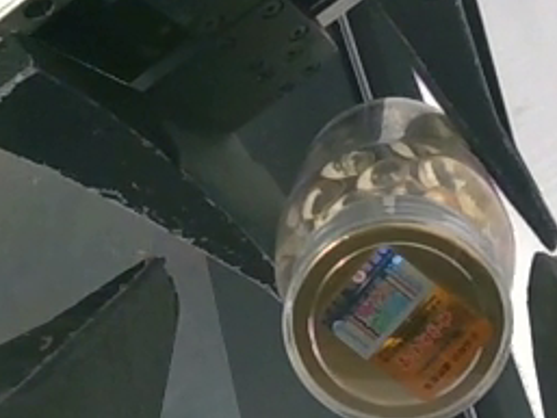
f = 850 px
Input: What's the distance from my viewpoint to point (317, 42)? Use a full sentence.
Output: The distance between the lens and point (317, 42) is 222 millimeters.
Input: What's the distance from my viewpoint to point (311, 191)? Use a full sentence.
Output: The distance between the lens and point (311, 191) is 169 millimeters.
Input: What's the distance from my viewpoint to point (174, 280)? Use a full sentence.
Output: The distance between the lens and point (174, 280) is 524 millimeters.
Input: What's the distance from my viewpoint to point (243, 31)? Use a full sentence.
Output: The distance between the lens and point (243, 31) is 204 millimeters.
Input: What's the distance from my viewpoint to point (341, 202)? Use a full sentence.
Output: The distance between the lens and point (341, 202) is 153 millimeters.
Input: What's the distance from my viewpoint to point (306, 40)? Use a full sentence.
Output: The distance between the lens and point (306, 40) is 218 millimeters.
